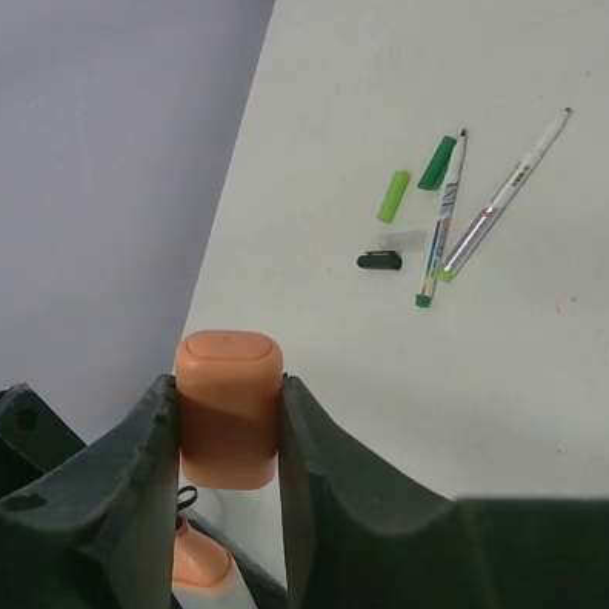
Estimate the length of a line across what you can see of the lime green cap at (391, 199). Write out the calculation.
Real span: about 4.3 cm
Endpoints: (383, 220), (405, 169)
Apparent span = sqrt((405 - 383)^2 + (220 - 169)^2) = 56 px
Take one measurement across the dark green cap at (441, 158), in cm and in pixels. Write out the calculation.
Real span: about 4.1 cm
Endpoints: (426, 190), (452, 137)
Apparent span = sqrt((452 - 426)^2 + (190 - 137)^2) = 59 px
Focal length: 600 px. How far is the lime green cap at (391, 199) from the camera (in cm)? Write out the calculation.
Distance from the camera = focal length * real span / apparent span = 600 * 4.3 / 56 = 46.1 cm
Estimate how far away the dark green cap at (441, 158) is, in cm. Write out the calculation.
Distance from the camera = focal length * real span / apparent span = 600 * 4.1 / 59 = 41.7 cm
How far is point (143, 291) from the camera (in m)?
0.810
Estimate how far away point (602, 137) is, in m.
0.347
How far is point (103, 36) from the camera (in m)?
0.750
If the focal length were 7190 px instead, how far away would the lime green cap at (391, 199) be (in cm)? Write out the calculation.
Distance from the camera = focal length * real span / apparent span = 7190 * 4.3 / 56 = 552.1 cm
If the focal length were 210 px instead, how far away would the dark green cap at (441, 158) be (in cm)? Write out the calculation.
Distance from the camera = focal length * real span / apparent span = 210 * 4.1 / 59 = 14.6 cm
